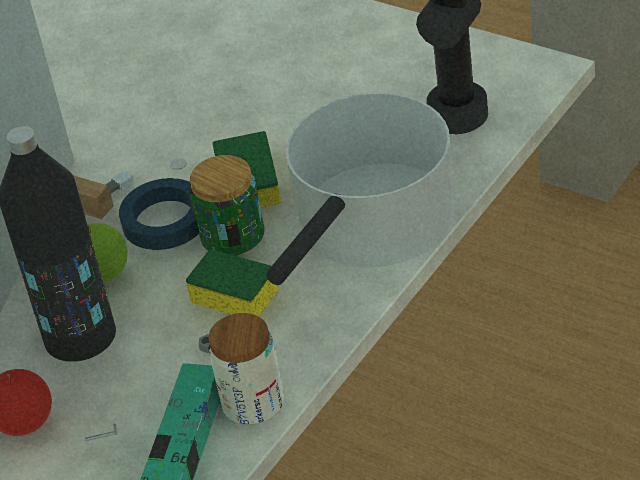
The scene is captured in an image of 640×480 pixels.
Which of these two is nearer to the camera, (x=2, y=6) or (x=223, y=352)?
(x=223, y=352)

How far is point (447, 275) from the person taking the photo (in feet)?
11.70

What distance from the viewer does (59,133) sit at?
2.40m

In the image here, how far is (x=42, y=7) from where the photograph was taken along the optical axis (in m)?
2.74

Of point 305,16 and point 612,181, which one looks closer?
point 305,16

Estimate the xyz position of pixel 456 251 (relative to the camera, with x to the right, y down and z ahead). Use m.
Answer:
(0.268, 0.023, 3.612)

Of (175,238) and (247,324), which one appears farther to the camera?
(175,238)

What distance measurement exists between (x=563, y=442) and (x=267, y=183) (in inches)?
43.67

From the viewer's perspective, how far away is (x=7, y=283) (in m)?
2.27

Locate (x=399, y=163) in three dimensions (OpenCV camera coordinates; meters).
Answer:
(0.102, -0.098, 2.365)

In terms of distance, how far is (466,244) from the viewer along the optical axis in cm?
362.3

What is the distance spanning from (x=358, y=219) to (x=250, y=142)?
26.4cm

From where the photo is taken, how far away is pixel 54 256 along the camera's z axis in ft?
6.78

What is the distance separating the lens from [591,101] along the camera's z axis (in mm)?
3508

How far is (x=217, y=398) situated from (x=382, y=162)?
1.454ft

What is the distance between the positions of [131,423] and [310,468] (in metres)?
1.19

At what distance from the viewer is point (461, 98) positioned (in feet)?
7.81
